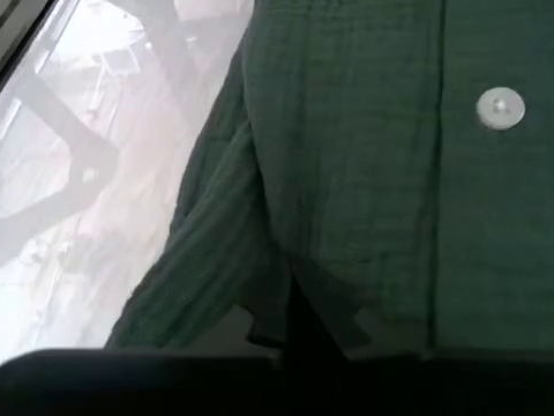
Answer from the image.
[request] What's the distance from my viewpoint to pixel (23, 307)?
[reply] 0.131 m.
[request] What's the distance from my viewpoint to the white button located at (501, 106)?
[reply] 0.121 m.
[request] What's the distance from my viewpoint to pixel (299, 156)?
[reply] 0.120 m.
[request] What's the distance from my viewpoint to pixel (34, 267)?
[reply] 0.141 m.
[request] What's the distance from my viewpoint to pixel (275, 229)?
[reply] 0.112 m.
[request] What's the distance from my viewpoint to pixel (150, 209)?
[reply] 0.150 m.
